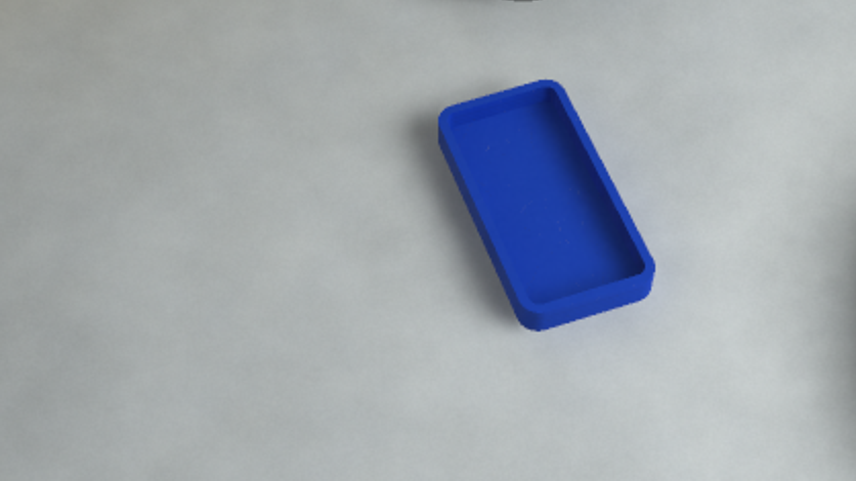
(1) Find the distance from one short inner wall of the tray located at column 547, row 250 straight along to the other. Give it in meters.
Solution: 0.08 m
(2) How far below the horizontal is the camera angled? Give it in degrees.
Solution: 57°
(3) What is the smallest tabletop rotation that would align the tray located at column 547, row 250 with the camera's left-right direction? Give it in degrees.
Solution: 70°
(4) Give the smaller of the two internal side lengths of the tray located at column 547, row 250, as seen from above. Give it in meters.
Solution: 0.04 m
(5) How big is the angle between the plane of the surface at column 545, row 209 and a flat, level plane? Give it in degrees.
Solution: 0°
